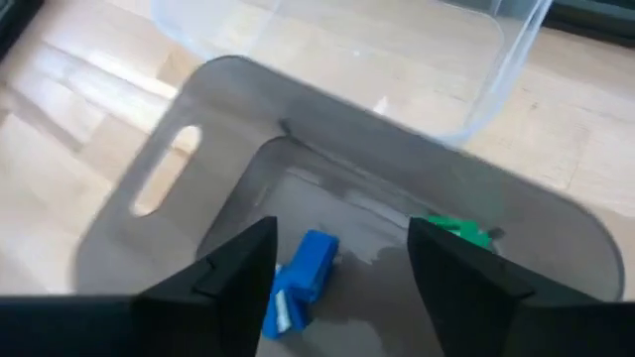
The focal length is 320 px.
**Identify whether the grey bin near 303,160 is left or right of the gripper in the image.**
left

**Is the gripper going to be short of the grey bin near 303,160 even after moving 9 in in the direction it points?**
No.

